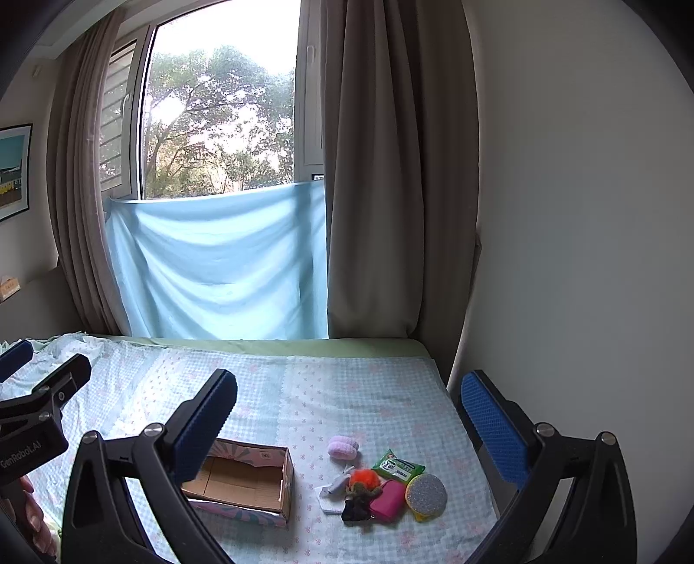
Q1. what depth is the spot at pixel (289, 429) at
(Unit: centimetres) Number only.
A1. 65.8

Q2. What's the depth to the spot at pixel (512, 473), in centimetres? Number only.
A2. 6.0

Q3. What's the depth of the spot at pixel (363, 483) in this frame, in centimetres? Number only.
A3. 45.8

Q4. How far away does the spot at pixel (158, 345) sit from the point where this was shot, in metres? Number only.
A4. 0.948

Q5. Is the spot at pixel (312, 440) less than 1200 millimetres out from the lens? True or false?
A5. true

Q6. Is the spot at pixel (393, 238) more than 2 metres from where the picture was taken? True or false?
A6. false

